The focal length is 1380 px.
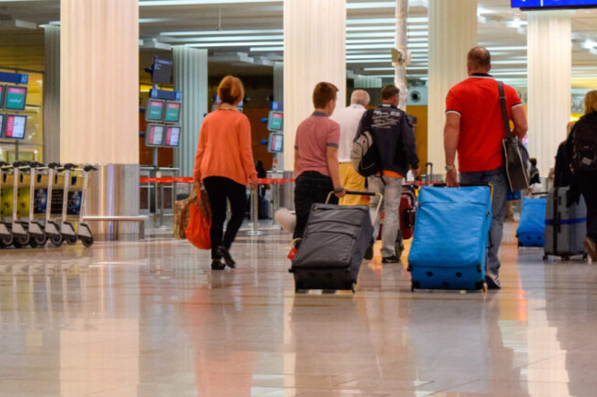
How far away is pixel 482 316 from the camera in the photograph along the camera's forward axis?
25.8ft

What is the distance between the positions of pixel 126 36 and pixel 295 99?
19.1ft

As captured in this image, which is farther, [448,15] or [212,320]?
[448,15]

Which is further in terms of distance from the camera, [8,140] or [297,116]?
[8,140]

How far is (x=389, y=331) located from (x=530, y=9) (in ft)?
32.6

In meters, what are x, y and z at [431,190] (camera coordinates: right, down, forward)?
(0.92, -0.05, 9.50)

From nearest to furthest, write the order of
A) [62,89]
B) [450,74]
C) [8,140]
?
[62,89], [450,74], [8,140]

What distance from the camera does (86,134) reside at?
61.0 ft

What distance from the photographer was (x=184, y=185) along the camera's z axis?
44085 mm

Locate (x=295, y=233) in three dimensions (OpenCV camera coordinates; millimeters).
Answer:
(-28, 307, 12231)

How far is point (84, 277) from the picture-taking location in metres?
11.7

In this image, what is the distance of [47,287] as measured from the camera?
1044 cm

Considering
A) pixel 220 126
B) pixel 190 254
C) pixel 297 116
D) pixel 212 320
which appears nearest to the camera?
pixel 212 320

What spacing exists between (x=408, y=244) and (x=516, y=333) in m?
11.6

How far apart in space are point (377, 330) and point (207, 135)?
204 inches

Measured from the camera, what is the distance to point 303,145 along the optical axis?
11568mm

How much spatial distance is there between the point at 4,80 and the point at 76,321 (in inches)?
1076

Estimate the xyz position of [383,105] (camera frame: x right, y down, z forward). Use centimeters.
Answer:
(76, -84, 1242)

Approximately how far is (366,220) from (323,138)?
209 cm

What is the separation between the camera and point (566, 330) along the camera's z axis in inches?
276

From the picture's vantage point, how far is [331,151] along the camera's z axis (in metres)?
11.6

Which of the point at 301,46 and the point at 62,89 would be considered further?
the point at 301,46

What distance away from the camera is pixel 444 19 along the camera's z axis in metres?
29.4
